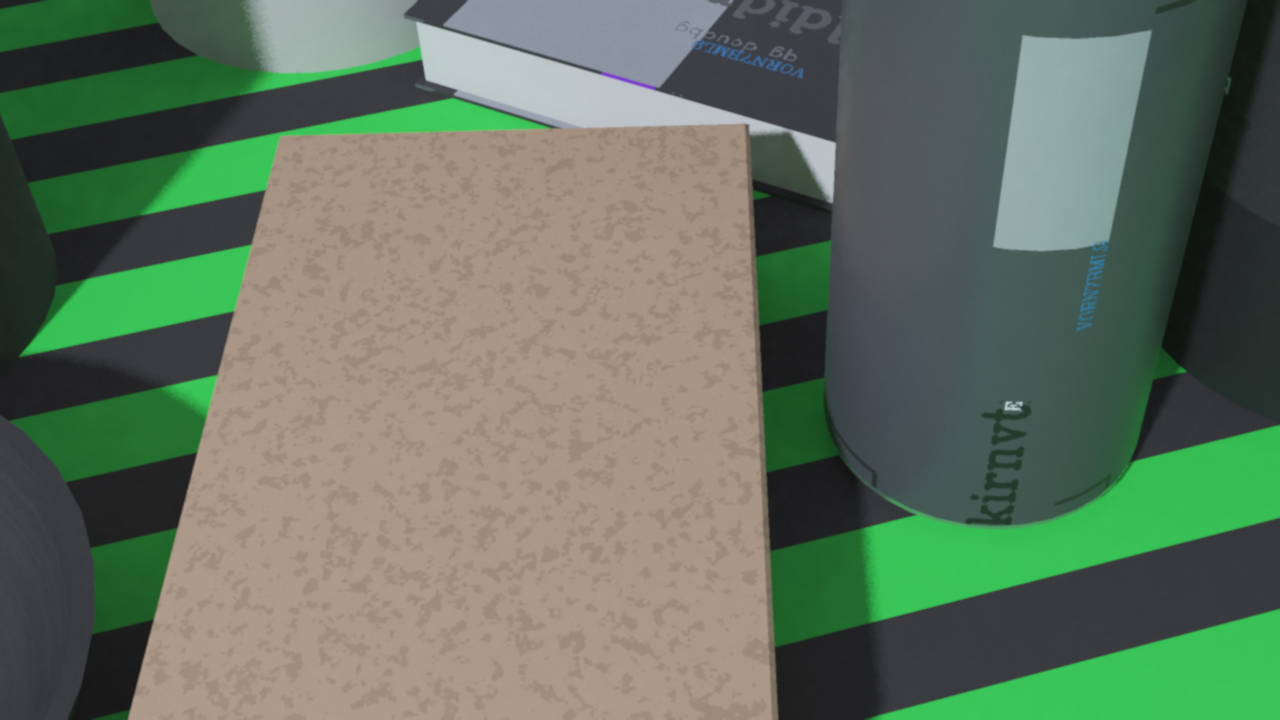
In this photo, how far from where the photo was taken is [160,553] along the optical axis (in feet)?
0.925

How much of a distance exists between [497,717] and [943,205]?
0.295ft

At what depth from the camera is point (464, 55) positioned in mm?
358

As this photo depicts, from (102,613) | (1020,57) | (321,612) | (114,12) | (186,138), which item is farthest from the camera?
(114,12)

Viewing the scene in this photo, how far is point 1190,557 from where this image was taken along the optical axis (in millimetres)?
272

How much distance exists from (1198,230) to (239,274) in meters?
0.177

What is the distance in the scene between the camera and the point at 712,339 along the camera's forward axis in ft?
0.871

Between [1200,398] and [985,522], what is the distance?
52 millimetres

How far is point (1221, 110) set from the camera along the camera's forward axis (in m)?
0.266

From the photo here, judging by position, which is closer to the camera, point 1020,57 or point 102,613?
point 1020,57

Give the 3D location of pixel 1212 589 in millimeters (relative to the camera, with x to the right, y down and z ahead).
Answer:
(90, 36, 267)

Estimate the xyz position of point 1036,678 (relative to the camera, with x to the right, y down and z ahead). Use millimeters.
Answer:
(60, 48, 257)

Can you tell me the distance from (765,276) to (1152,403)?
7.4 cm

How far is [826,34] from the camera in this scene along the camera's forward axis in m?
0.344

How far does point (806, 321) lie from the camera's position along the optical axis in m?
0.313

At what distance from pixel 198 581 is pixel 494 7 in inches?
6.35

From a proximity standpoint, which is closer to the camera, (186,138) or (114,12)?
(186,138)

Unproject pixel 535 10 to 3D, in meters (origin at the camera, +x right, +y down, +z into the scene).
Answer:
(-0.022, -0.073, 0.354)

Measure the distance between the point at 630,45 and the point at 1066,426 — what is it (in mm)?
133

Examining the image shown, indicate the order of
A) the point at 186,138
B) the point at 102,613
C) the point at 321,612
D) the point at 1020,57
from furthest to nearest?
the point at 186,138 → the point at 102,613 → the point at 321,612 → the point at 1020,57

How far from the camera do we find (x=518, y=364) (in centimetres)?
26.4

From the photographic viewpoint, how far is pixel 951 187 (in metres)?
0.226
